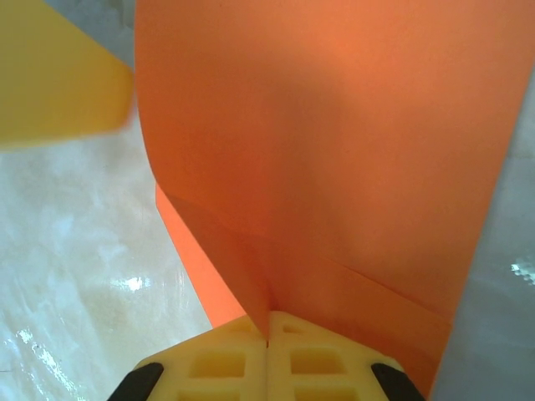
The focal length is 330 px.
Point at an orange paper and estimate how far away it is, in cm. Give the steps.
Pixel: (328, 137)
Edges: (166, 196), (490, 196)
Span in the image = 490 − 166 = 324 px
Real span ≈ 9.1 cm
Depth = focal length × real span ÷ span in the image = 330 × 9.1 ÷ 324 = 9.3 cm
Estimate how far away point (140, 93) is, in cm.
11.2
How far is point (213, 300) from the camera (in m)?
0.103
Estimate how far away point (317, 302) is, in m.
0.090
